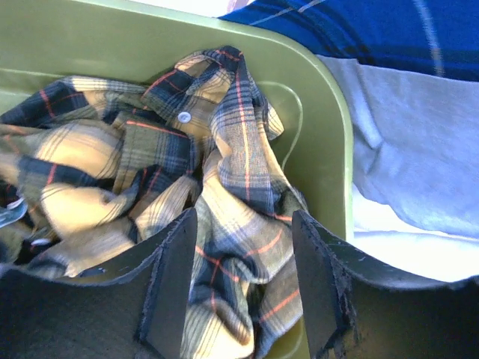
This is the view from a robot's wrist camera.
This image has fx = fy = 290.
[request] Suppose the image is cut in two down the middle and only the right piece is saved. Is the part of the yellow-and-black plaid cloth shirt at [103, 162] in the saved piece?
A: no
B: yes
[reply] A
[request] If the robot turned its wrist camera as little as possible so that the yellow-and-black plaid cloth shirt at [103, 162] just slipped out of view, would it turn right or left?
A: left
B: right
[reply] B
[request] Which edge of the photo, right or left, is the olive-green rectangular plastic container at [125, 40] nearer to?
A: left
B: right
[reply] A
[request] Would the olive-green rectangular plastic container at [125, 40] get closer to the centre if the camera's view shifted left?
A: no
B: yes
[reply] B
